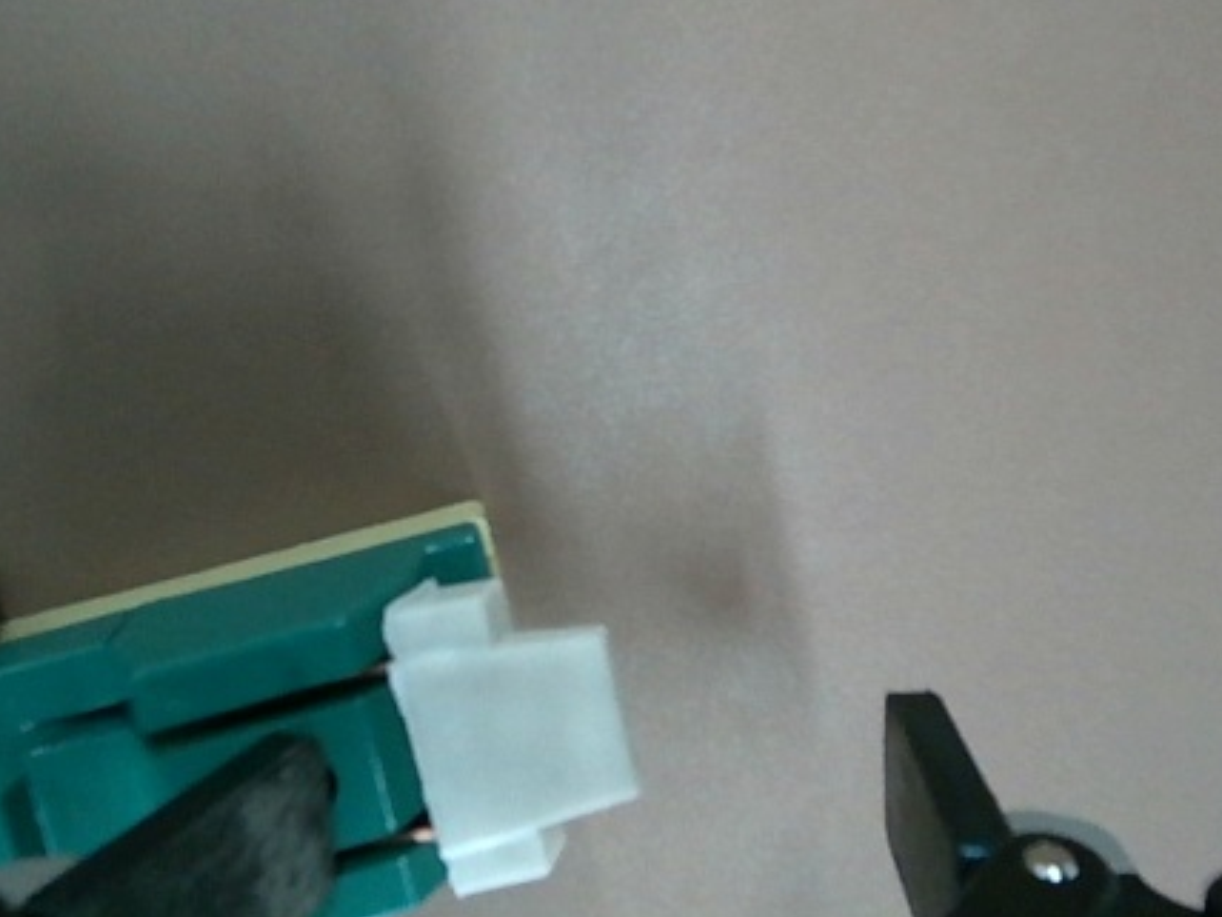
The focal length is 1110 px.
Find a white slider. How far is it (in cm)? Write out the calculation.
Pixel: (503, 755)
Edge pixels: (481, 583), (544, 876)
Size in the image = √((544 - 481)² + (876 - 583)²) = 300 px
Physical size ≈ 3.9 cm
Depth = focal length · physical size / size in the image = 1110 · 3.9 / 300 = 14.4 cm
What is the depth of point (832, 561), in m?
0.203
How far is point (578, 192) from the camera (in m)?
0.192
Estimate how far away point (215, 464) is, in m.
0.181
